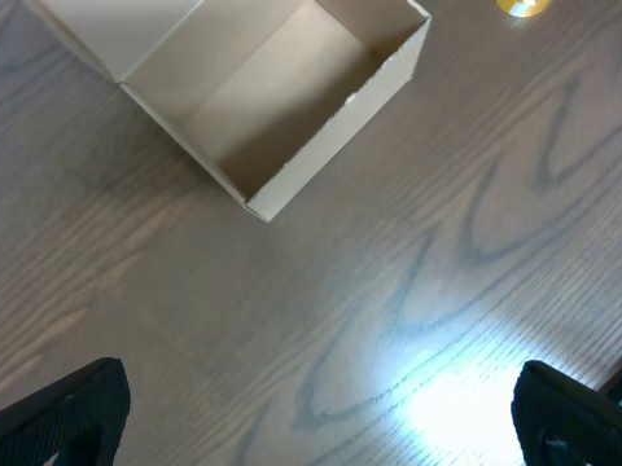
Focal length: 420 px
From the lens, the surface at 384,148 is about 0.393m away.
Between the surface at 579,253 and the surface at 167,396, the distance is 0.397m.
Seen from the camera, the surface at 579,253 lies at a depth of 0.371m.
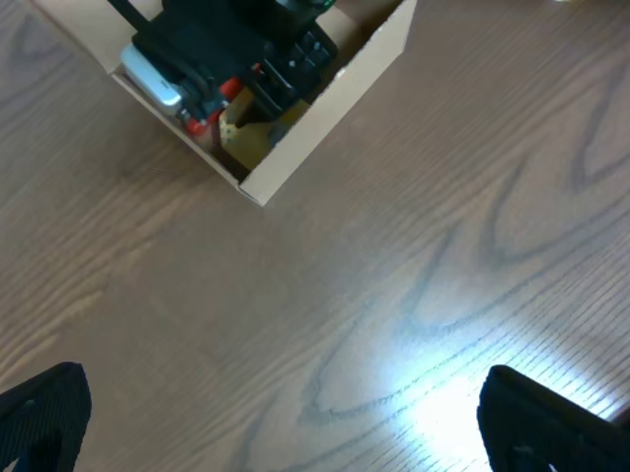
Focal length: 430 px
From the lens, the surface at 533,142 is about 0.384m away.
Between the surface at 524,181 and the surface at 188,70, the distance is 0.294m.
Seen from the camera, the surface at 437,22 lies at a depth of 0.397m.
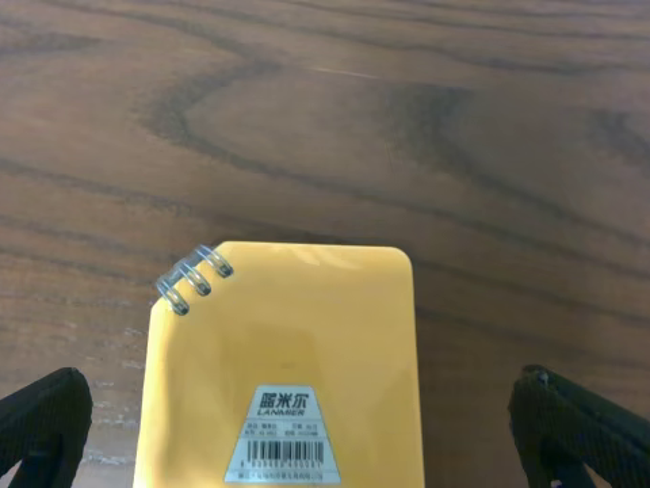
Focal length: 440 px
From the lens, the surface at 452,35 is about 0.183m away.
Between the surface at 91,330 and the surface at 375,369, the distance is 0.092m.
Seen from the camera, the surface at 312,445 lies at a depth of 0.120m.
